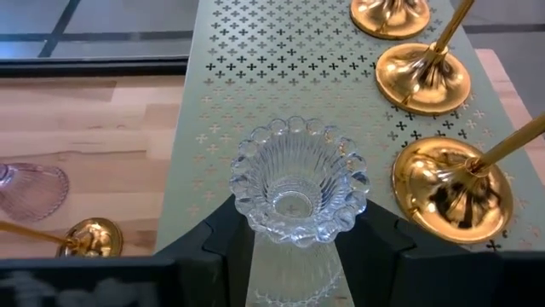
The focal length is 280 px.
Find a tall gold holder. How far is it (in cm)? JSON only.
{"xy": [449, 182], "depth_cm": 15.4}
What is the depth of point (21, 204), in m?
0.307
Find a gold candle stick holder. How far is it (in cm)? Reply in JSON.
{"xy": [392, 20], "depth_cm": 23.0}
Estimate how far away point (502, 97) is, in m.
0.390
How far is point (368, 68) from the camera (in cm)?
21.7
